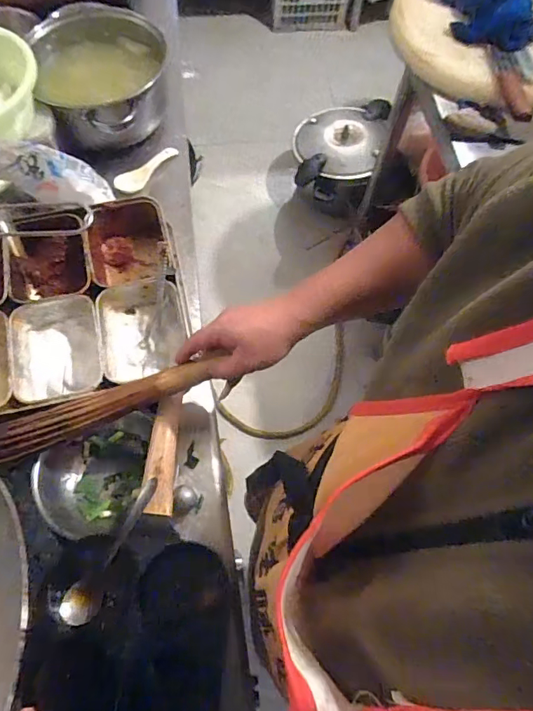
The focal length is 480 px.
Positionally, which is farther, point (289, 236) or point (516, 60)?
point (289, 236)

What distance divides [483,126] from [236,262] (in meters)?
0.913

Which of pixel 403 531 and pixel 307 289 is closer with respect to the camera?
pixel 403 531

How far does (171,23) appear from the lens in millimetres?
1819

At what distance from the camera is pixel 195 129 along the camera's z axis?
5.736ft

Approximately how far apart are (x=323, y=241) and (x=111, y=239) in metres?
1.095

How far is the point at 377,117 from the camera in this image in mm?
1629

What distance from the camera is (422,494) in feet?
0.843

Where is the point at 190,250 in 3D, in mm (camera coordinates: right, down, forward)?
(-119, -165, 741)

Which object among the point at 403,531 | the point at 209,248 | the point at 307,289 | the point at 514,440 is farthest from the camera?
the point at 209,248

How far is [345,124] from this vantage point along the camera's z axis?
1.603m

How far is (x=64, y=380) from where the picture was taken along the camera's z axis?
62.3 centimetres

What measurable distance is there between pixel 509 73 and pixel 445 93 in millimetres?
118

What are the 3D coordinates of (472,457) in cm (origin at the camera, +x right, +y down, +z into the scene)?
(9.6, 4.8, 23.0)

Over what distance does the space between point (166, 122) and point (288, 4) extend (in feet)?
5.543

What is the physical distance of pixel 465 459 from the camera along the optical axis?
0.764 feet

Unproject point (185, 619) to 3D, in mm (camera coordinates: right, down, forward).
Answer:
(-84, 270, 493)

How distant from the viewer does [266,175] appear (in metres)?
1.846

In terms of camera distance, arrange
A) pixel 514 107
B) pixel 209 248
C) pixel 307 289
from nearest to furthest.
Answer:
pixel 307 289 < pixel 514 107 < pixel 209 248

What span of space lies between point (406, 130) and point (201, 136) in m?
0.756

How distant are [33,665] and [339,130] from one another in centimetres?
162.3

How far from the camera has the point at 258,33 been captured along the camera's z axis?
212.2 cm

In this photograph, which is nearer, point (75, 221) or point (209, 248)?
point (75, 221)
